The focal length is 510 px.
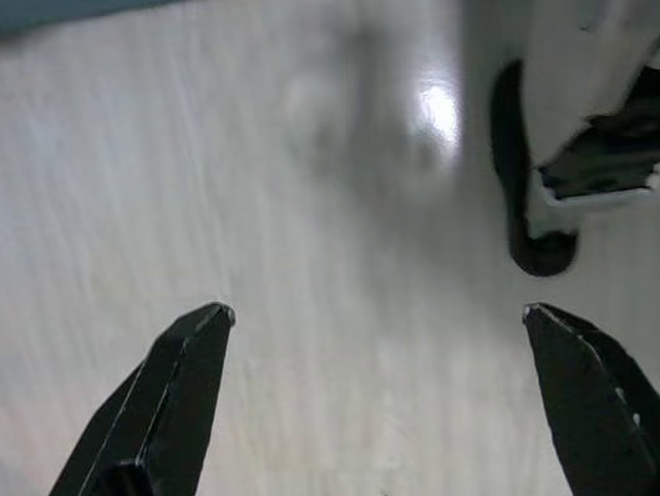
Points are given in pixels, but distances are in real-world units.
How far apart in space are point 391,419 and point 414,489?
0.098 m

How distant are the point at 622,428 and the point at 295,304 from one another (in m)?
0.499

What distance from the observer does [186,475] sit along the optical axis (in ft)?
0.269

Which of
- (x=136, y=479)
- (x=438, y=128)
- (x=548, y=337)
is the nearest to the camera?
(x=136, y=479)

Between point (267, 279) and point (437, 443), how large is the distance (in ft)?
0.889

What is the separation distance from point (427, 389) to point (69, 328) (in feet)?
1.409

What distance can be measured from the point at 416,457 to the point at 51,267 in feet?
1.579

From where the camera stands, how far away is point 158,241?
1.861 ft

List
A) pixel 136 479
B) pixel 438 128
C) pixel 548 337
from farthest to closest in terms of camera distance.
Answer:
pixel 438 128 > pixel 548 337 > pixel 136 479

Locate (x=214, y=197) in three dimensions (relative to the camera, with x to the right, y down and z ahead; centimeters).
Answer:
(-12.3, -5.4, 54.6)

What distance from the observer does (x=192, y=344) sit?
8.8 cm

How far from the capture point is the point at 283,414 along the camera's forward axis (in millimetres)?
612

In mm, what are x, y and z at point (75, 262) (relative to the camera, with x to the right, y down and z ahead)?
(-294, 16, 593)

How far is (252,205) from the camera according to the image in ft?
1.780

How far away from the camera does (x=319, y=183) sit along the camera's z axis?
52.8 cm

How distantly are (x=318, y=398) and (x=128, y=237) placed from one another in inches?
11.11

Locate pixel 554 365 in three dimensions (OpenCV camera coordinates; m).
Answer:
(0.044, 0.023, 0.098)

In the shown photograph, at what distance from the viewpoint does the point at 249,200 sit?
54.2cm

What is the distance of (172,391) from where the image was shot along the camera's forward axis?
7.8 cm

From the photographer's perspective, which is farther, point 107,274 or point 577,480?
point 107,274

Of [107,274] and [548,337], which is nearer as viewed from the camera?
[548,337]

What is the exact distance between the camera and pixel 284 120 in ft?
1.692
